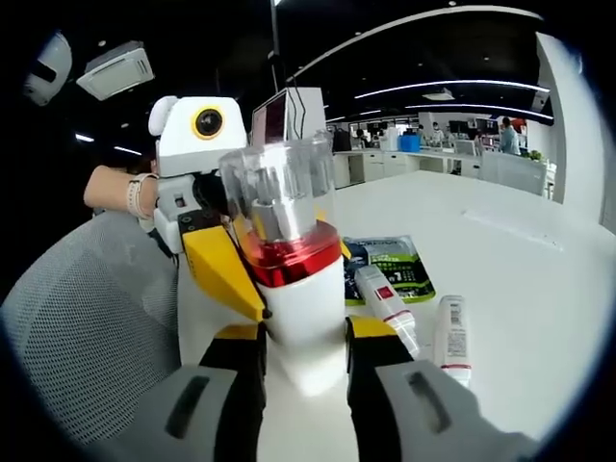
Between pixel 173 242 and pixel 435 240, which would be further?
pixel 435 240

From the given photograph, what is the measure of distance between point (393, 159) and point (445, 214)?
2.395 meters

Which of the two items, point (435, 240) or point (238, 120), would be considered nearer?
point (238, 120)

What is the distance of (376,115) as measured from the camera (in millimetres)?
4663

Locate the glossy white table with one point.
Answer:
(520, 279)

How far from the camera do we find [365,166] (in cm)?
294.6

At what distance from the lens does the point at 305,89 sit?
12.829 feet

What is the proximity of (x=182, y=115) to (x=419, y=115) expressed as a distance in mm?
5686

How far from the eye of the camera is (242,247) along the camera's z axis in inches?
3.07

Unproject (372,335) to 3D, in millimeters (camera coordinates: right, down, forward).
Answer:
(31, 49, 82)

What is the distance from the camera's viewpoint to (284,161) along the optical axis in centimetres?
6.4

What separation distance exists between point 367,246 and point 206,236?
268 millimetres

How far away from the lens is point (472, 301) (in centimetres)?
15.9

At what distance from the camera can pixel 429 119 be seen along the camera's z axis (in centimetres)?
380.9

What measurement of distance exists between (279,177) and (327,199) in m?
0.022

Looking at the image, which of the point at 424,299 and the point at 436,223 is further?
the point at 436,223

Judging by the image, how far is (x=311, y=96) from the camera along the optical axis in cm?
401.4

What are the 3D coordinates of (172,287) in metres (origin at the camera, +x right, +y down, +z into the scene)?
(-0.222, 0.095, 0.275)
